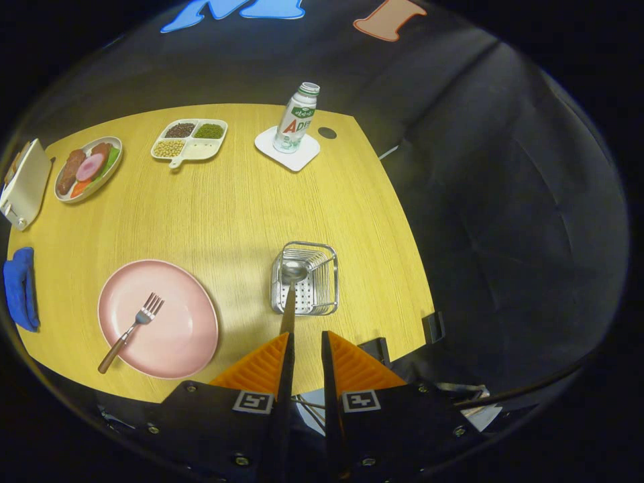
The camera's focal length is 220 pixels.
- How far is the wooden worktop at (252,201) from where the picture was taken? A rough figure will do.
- 0.40 metres
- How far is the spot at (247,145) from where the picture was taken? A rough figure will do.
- 0.45 metres
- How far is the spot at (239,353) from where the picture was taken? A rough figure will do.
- 0.28 metres
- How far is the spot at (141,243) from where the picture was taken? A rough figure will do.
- 0.28 metres
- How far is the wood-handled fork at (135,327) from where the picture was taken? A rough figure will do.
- 0.22 metres
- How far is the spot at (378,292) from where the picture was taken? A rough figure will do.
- 0.43 metres
